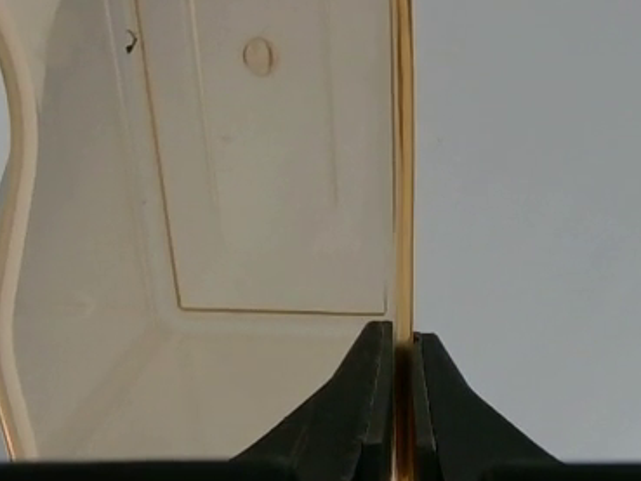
Q: Depth check: which is nearer the camera, the point at column 277, row 450 or the point at column 624, row 459?
A: the point at column 277, row 450
Q: does the point at column 600, row 403 sit further than 38cm away from the lens
True or false?
A: true
Q: How far off is the point at column 572, row 68 from whoever took this picture?
A: ~50.7cm
Q: Please compute the straight-line distance between the point at column 624, row 459 and the point at column 277, row 450.
A: ~62.0cm
Q: Compared with the point at column 615, row 407, is the point at column 374, row 421 closer to the camera? True or false?
A: true
Q: Estimate how far from the lens the point at column 601, row 296 is.
A: ~55.6cm
